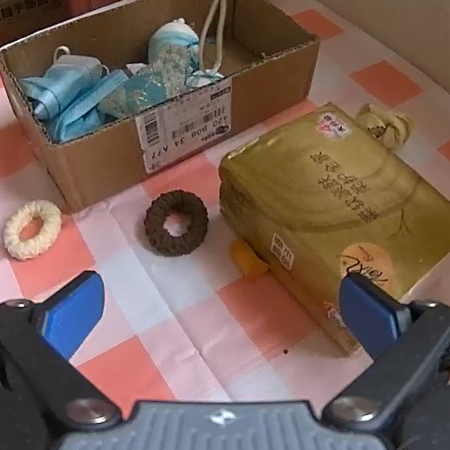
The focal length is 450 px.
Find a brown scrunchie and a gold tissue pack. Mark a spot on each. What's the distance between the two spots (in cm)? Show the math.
Brown scrunchie: pixel (168, 244), depth ~ 28.0 cm
Gold tissue pack: pixel (318, 198), depth ~ 24.3 cm
Difference in the image plane ~ 9.3 cm
Depth difference = 28.0 - 24.3 = 3.7 cm
Straight-line distance = sqrt(difference in the image plane**2 + depth difference**2) = sqrt(9.3**2 + 3.7**2) = 10.0 cm
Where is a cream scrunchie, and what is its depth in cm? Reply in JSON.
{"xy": [41, 209], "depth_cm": 29.4}
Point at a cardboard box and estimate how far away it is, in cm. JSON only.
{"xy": [262, 67], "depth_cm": 31.6}
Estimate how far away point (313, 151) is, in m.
0.266
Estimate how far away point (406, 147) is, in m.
0.350
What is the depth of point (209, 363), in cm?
24.0
